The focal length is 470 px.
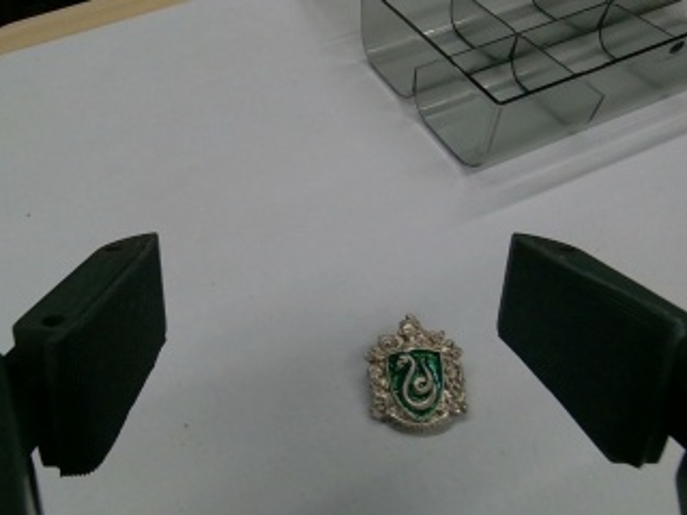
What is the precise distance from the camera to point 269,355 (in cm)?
18.0

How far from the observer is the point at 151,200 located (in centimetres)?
22.8

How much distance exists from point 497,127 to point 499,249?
52mm

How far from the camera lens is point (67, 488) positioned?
0.15 m

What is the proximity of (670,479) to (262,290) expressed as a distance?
154 millimetres

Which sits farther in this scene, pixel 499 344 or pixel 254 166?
pixel 254 166

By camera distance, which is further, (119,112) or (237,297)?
(119,112)

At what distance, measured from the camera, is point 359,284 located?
7.80 inches

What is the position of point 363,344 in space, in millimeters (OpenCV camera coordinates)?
(8, 34, 182)

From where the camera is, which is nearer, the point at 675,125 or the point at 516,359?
the point at 516,359

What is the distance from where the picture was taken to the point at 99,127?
26.1 cm

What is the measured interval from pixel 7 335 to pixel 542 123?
0.25 meters

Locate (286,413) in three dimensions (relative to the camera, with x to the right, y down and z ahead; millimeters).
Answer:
(-21, 57, 168)

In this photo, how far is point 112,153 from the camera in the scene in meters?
0.25

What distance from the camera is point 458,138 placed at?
0.747 feet

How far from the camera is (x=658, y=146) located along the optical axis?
23.9 cm

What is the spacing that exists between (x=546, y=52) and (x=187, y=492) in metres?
0.28

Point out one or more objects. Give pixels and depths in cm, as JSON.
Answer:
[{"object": "green snake shield", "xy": [417, 372], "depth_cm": 16.6}, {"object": "tray", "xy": [546, 63], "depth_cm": 26.6}]
